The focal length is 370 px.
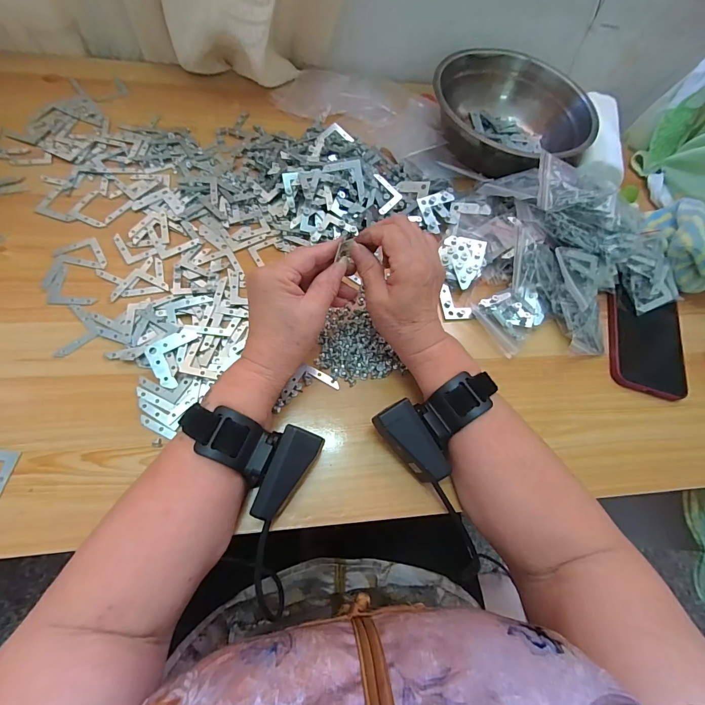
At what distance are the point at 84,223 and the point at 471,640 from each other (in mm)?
499

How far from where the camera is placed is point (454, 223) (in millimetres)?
439

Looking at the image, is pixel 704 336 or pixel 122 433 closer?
pixel 122 433

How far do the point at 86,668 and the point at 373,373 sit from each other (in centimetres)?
26.9

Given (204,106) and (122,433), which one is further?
(204,106)

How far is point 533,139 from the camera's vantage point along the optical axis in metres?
0.54

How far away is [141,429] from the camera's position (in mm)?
311

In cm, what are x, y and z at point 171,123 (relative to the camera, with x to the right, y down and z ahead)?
(-23.6, -29.9, 48.1)

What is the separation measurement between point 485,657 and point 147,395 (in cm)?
30.3

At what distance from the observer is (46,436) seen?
30.3 centimetres

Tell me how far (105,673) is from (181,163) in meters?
0.48

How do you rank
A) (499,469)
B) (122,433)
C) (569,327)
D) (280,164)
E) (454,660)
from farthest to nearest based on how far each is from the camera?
1. (280,164)
2. (569,327)
3. (122,433)
4. (499,469)
5. (454,660)

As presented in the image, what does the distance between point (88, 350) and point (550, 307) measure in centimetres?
46.5

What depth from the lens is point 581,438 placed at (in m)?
0.36

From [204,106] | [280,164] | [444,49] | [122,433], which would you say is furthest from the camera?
[444,49]

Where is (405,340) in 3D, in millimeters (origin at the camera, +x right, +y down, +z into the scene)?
(44, -10, 306)

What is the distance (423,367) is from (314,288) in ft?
0.37

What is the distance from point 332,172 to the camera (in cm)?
41.0

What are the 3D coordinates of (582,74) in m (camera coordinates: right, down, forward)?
(0.364, -0.441, 0.584)

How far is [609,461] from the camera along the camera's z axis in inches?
14.11

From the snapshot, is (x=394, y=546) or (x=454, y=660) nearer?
(x=454, y=660)

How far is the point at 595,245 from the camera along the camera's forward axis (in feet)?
1.31

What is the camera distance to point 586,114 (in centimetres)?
49.1
